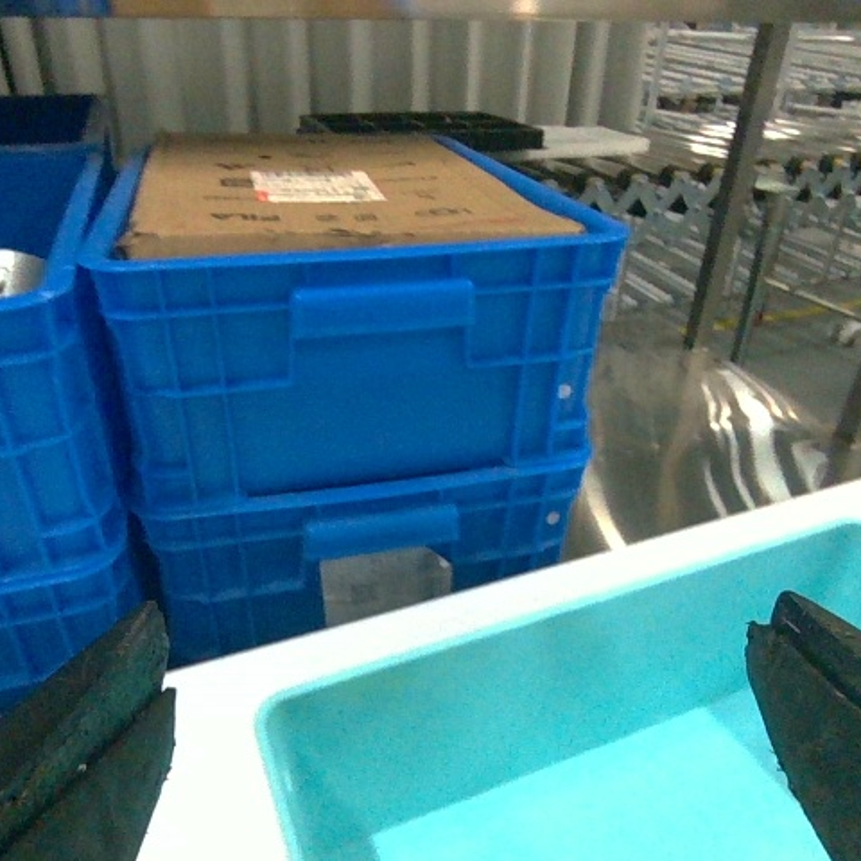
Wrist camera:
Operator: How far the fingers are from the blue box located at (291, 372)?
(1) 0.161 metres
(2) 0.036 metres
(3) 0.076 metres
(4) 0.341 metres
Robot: 4
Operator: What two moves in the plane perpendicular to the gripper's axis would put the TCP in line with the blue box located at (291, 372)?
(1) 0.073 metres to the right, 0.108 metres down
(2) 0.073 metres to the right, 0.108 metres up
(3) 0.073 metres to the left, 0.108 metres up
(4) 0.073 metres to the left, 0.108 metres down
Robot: 4
